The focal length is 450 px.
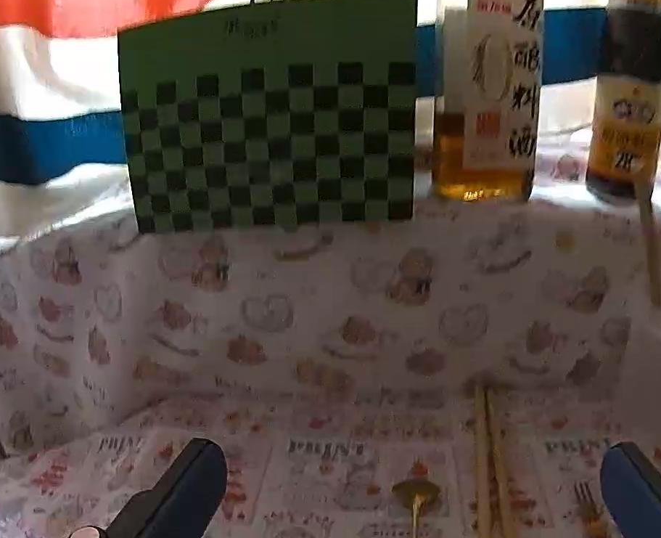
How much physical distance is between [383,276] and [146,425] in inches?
8.69

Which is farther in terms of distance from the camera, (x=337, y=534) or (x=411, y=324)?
(x=411, y=324)

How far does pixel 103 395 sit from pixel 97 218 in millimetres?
145

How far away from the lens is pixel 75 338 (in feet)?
1.093

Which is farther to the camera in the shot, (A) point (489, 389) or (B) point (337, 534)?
(A) point (489, 389)

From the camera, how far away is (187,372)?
1.079ft

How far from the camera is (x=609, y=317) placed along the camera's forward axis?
0.286 m

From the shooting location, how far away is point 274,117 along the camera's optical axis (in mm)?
235

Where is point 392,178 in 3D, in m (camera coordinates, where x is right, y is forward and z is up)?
(0.033, 0.246, 0.051)

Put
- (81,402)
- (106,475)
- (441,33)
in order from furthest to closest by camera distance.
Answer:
(81,402), (106,475), (441,33)

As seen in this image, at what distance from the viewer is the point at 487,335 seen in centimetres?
29.7

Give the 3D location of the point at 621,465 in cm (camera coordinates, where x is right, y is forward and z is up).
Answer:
(6.7, 8.1, -4.6)

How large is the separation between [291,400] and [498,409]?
6.22 inches

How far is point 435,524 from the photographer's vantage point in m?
0.215

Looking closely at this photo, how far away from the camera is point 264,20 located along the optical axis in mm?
213

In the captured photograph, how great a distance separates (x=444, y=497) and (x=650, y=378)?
159mm

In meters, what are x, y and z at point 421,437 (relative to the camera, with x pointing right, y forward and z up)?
(0.060, 0.284, -0.115)

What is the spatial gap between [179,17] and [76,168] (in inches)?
6.95

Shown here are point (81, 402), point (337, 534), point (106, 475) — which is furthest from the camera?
point (81, 402)

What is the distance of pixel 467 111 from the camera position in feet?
0.846

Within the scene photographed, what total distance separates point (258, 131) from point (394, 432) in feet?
0.700

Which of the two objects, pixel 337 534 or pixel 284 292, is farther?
pixel 284 292

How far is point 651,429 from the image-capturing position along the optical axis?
23.8cm
